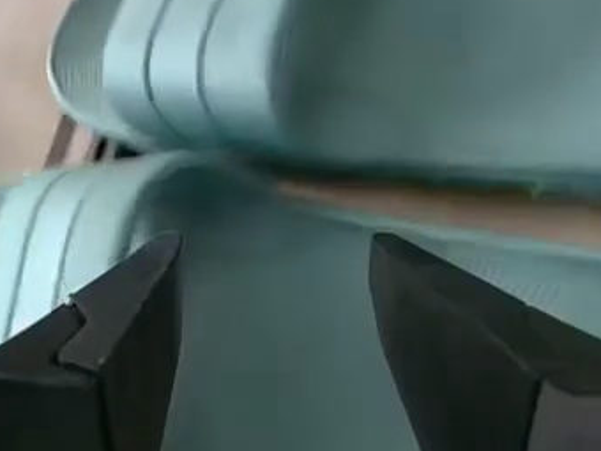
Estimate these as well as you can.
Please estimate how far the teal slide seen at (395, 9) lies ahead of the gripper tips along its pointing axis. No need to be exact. 0.12 m
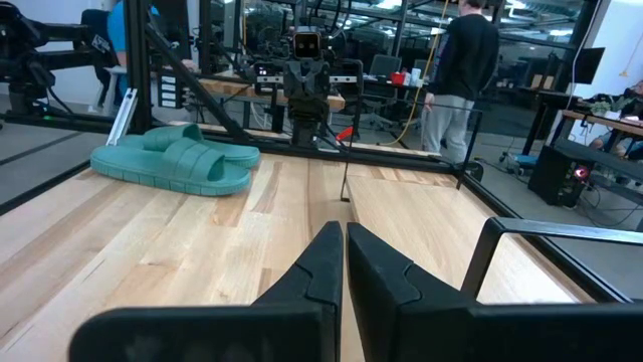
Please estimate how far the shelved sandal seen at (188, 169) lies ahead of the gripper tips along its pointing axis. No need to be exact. 0.37 m
